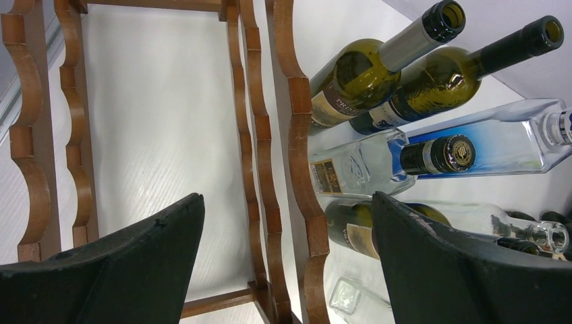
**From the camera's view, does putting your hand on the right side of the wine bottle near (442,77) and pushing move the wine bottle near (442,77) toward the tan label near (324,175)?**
yes

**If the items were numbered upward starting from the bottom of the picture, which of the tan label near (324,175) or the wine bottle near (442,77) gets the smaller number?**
the tan label

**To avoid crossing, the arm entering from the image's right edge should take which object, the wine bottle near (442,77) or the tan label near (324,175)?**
the wine bottle

